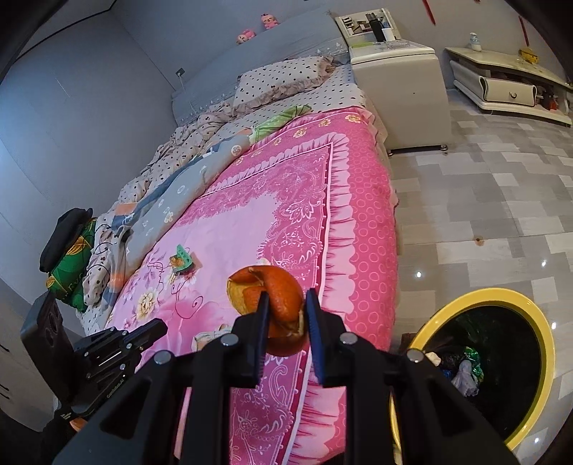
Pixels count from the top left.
Can you tell how far the orange peel near 279,296 is from the camera in centimeters? Answer in JSON.
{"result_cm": 11}
Can you tell how far the spot at pixel 348,117 is from the camera in centimeters? Answer in JSON.
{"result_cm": 55}
Can you tell how far the spot at pixel 288,336 is from the camera in centimeters? Answer in JSON.
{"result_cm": 11}
